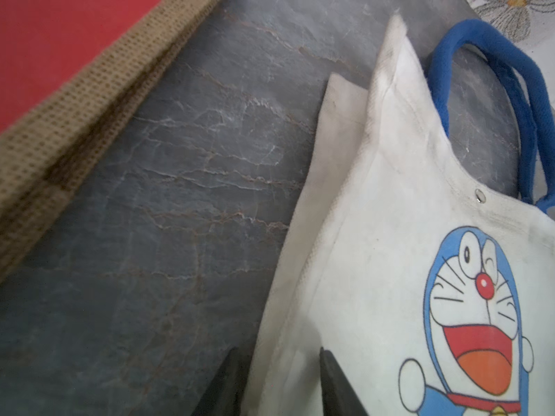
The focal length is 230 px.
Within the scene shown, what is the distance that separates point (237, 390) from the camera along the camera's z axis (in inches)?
3.76

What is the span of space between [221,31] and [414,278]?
6.48 inches

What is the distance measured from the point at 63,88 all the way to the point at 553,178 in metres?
0.378

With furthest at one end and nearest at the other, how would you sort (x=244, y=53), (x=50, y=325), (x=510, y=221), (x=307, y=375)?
1. (x=510, y=221)
2. (x=244, y=53)
3. (x=307, y=375)
4. (x=50, y=325)

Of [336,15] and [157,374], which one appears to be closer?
[157,374]

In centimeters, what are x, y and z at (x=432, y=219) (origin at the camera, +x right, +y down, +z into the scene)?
(10.0, 0.7, 15.1)

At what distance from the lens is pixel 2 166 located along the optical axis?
6.2 cm

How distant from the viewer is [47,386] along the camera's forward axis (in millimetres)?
73

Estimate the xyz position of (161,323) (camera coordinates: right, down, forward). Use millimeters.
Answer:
(-44, 41, 88)

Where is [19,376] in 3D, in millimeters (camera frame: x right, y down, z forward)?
(-78, 47, 71)

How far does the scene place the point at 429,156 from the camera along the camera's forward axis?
164 millimetres

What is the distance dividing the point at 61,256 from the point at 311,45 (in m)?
0.160

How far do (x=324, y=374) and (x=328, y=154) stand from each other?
0.098m

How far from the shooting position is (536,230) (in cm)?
22.4

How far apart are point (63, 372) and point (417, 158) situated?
19.8 cm

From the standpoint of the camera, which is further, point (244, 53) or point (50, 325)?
point (244, 53)

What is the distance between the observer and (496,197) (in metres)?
0.201

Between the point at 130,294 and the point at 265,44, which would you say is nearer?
the point at 130,294

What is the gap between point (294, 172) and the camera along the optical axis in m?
0.124

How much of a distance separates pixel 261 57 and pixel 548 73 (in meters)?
0.454

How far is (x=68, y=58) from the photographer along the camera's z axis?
0.263 ft

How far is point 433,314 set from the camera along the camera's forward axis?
13.5cm

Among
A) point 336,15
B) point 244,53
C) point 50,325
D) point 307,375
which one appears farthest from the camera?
point 336,15
